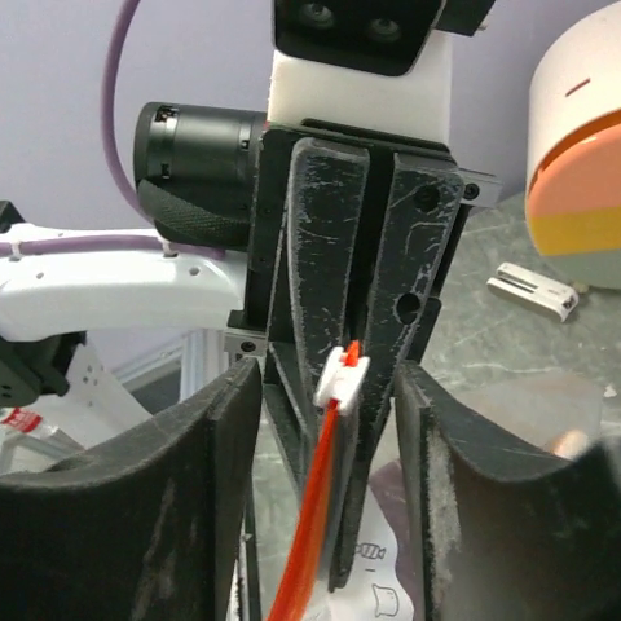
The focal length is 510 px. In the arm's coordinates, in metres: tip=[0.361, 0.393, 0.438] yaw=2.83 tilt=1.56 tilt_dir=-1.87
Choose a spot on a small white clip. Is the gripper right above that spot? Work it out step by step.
Small white clip: at (342, 381)
Going straight down, the gripper lands at: (336, 364)
Offset right in the image ≈ 0.002 m
Offset up in the image ≈ -0.007 m
Image right, in the arm's axes = (cos(yaw), sin(yaw)) = (cos(2.83), sin(2.83)) = (-0.952, 0.307)
Image up, in the arm's axes = (-sin(yaw), cos(yaw)) = (-0.307, -0.952)
Move = offset right * image right + offset up * image up = 0.002 * (-0.952, 0.307) + (-0.007) * (-0.307, -0.952) = (0.000, 0.007) m
Goal = tip + move = (0.361, 0.393) + (0.000, 0.007) = (0.361, 0.400) m
Distance to move = sqrt(0.000^2 + 0.007^2) = 0.007 m
Lined up (within 0.02 m)? 0.007 < 0.02, so yes
